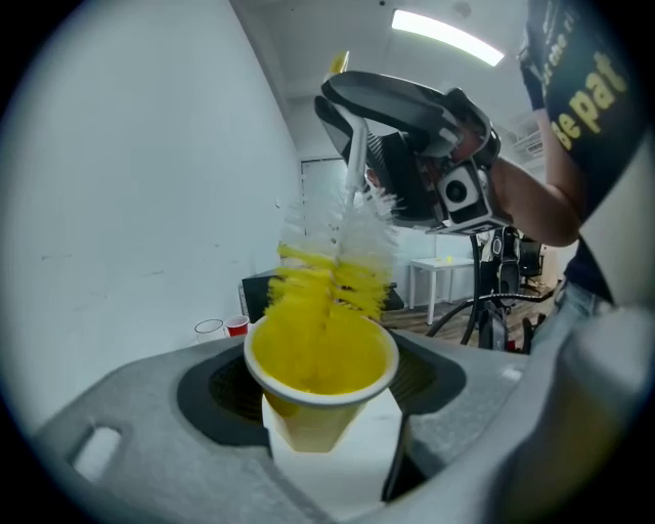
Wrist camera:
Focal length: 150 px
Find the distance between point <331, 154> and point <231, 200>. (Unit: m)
approximately 1.960 m
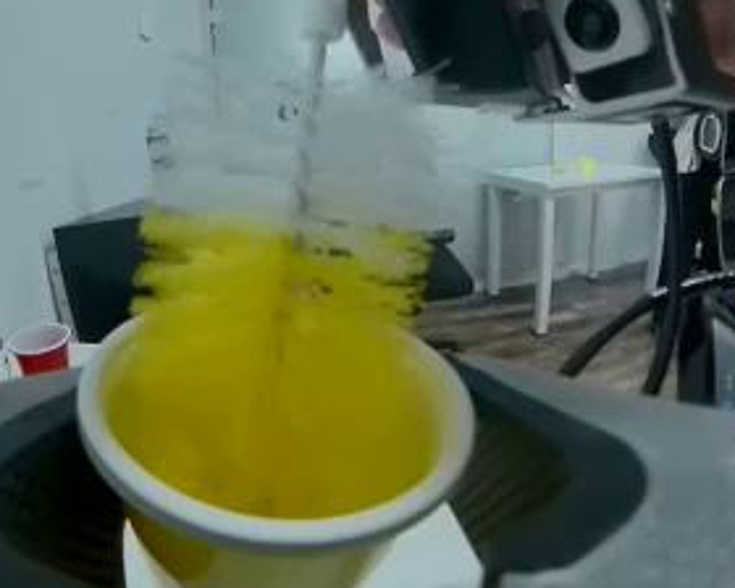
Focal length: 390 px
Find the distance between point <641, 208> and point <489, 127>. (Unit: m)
approximately 1.330 m
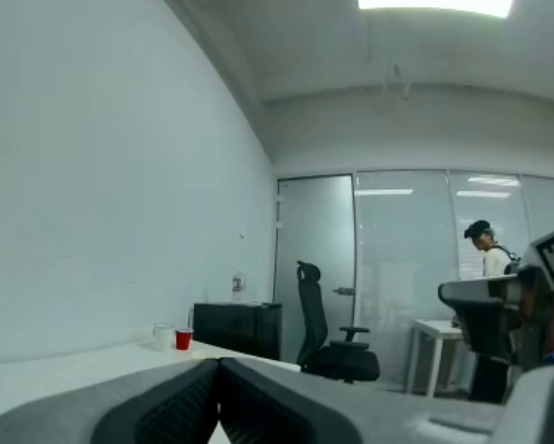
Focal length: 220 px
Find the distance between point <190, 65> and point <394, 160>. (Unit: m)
approximately 2.360 m
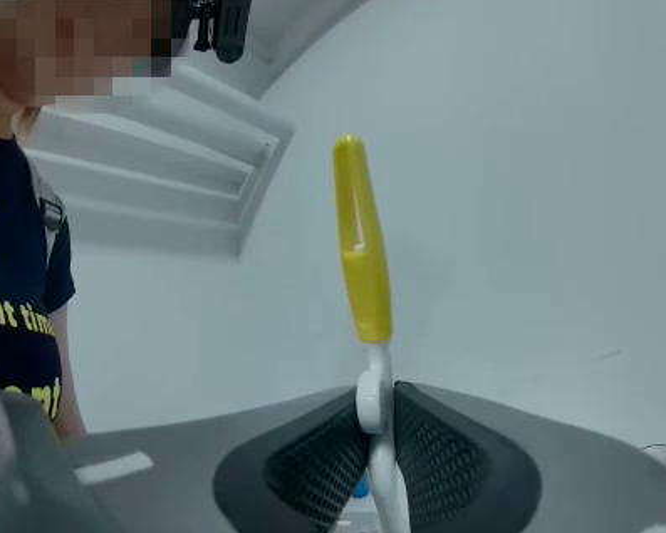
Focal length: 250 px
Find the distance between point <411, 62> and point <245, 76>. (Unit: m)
approximately 1.360 m
